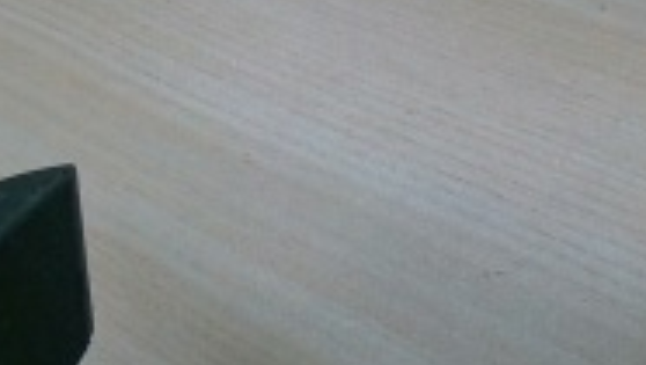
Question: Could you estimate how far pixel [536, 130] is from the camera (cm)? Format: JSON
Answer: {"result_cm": 12.9}

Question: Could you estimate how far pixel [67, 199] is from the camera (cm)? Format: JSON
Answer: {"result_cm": 8.1}

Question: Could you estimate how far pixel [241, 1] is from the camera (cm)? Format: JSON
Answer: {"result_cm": 15.6}

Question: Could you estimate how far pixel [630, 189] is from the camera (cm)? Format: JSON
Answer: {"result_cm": 12.0}

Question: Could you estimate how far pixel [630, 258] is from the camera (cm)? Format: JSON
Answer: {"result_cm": 11.4}

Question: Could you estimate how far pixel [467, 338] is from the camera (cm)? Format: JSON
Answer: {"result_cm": 11.1}

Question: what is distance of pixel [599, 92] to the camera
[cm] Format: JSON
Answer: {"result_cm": 13.1}

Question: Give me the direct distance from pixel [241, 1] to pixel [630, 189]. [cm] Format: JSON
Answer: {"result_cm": 8.5}

